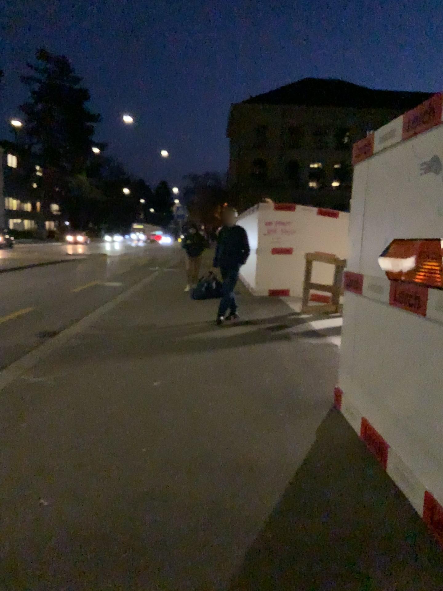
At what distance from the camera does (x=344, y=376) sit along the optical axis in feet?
12.2

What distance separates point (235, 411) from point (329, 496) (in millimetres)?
1330

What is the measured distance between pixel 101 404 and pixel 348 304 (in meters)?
2.08

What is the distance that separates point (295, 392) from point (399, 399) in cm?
160

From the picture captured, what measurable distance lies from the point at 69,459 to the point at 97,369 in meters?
2.01

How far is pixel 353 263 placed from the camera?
358cm

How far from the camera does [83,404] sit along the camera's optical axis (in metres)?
3.95

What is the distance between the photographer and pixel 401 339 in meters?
2.78

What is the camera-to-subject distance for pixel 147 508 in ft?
8.09

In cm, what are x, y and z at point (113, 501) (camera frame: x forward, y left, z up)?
(253, 55, -108)

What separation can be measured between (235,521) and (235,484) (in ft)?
1.15

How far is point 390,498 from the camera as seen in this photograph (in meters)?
2.61

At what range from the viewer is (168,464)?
9.68ft

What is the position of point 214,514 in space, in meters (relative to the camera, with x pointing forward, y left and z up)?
(2.42, 0.03, -1.10)

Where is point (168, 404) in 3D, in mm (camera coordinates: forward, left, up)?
(3990, 419, -924)

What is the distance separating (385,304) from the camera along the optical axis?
296 cm

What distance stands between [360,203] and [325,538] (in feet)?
7.18

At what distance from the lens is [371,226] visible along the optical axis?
3.47 metres
